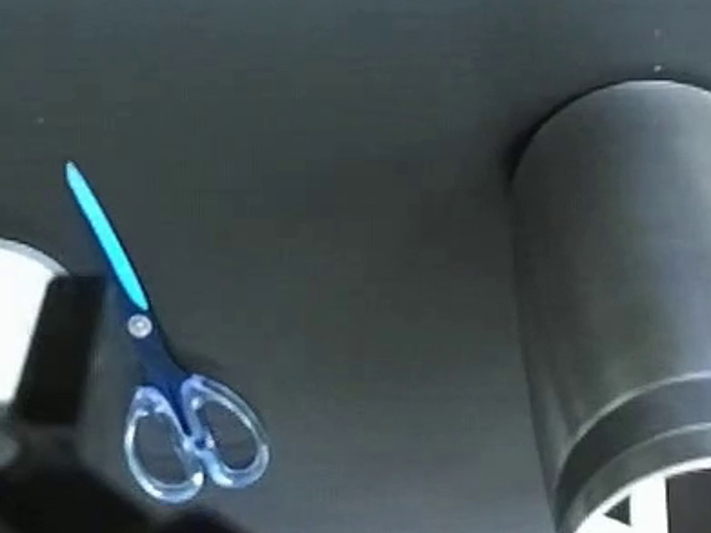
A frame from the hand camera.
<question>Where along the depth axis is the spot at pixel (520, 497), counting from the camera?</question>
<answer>Roughly 22.9 inches.</answer>
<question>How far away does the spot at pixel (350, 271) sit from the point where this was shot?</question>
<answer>Roughly 21.3 inches.</answer>
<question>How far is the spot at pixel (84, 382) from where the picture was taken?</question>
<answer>Roughly 5.1 inches.</answer>
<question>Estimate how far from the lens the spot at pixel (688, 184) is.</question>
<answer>Roughly 17.0 inches.</answer>
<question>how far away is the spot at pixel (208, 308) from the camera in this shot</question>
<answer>Roughly 21.9 inches.</answer>
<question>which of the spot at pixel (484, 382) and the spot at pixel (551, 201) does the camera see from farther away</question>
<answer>The spot at pixel (484, 382).</answer>
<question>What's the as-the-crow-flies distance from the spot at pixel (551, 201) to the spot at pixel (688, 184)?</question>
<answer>Roughly 2.0 inches.</answer>
